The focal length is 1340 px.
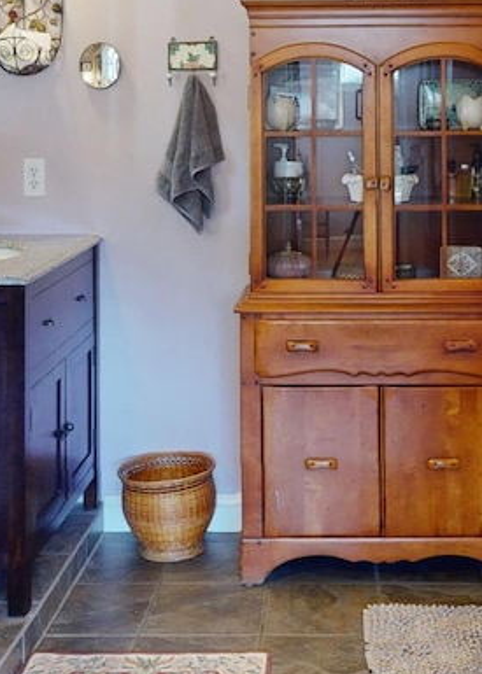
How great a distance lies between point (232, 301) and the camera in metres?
4.39

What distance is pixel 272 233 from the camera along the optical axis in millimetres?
4034

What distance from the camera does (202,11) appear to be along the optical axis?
4289mm

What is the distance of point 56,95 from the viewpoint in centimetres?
433

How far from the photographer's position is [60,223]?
4.38 m

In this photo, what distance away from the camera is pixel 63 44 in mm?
4315

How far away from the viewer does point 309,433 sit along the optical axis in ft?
12.8

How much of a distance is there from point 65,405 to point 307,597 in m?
0.89

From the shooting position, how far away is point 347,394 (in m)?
3.89

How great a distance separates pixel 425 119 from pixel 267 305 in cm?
72

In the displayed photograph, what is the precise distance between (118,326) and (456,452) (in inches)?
47.2

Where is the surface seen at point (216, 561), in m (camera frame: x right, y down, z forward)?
(-0.08, 0.69, 4.14)

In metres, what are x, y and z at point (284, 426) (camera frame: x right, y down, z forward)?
(0.13, 0.26, 3.89)

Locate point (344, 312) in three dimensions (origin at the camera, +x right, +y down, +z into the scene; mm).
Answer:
(296, -70, 3889)

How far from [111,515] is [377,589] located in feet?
3.28

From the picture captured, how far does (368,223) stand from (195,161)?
1.98 feet

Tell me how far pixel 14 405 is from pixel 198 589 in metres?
0.90

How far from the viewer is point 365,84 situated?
396 centimetres
